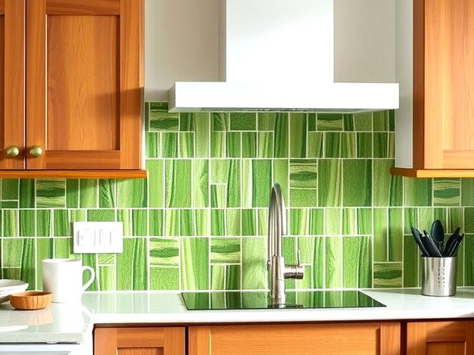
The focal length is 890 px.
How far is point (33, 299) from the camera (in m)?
2.895
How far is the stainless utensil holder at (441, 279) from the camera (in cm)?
320.1
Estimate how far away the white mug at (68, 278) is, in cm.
303.5
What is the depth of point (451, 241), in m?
3.262
